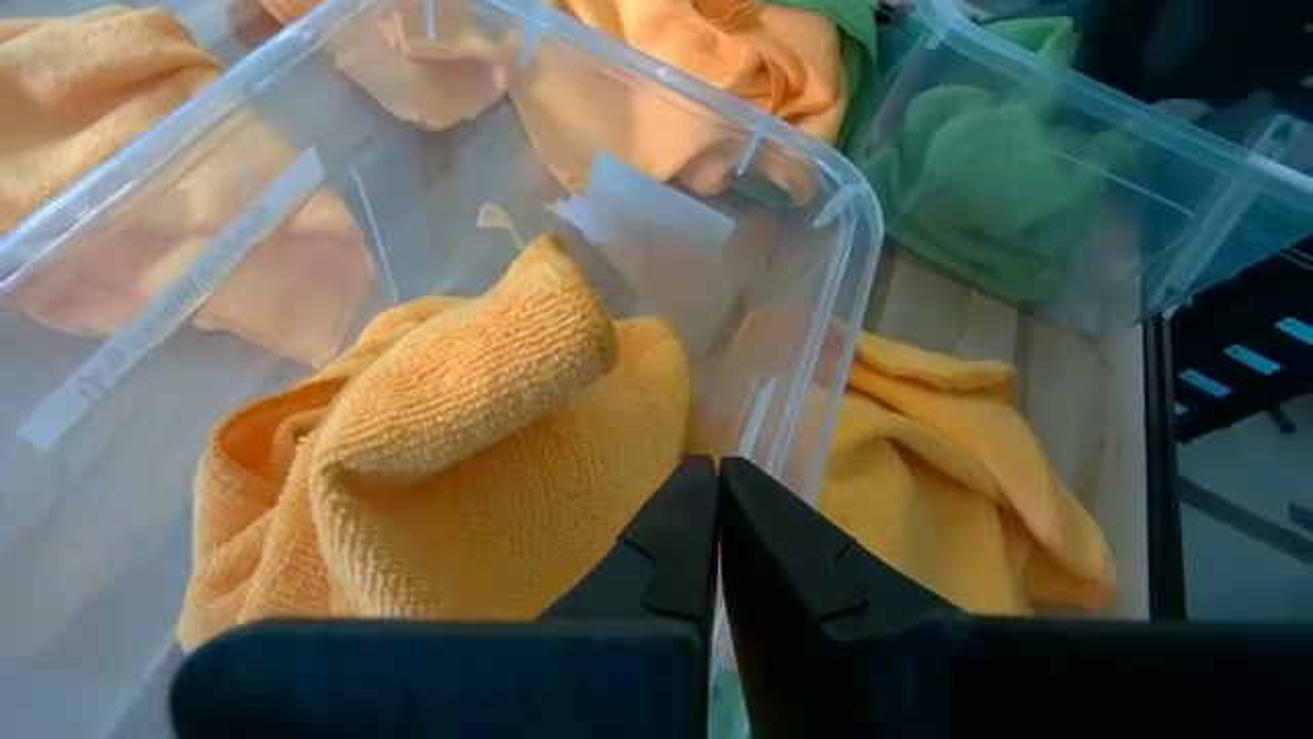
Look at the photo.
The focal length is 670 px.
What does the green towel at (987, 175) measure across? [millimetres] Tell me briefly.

125 millimetres, roughly.

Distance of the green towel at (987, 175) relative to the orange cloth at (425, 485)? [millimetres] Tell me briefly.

I'd say 347 millimetres.

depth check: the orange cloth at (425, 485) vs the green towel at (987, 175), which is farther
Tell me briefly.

I'd go with the green towel.

